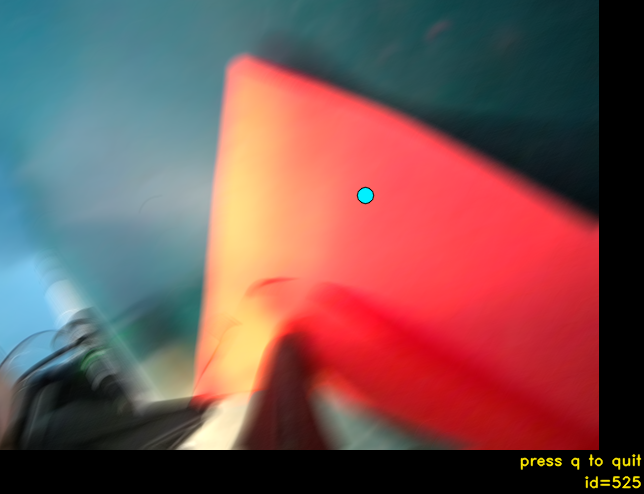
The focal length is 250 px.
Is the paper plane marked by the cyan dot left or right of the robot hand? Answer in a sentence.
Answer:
Relative to the end effector, the paper plane marked by the cyan dot falls on the right.
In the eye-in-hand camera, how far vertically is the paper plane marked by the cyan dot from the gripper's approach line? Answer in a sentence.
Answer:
In the tool frame, the up-or-down offset from the tool line to the paper plane marked by the cyan dot is 2.5 inches up.
